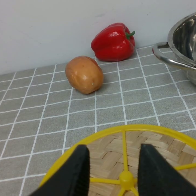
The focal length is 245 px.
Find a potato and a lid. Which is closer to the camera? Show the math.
Potato: at (84, 73), depth: about 39.4 cm
Lid: at (165, 147), depth: about 28.6 cm
Depths: 28.6 < 39.4
Answer: lid
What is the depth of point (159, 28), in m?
0.512
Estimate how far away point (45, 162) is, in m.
0.312
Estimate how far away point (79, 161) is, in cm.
9.6
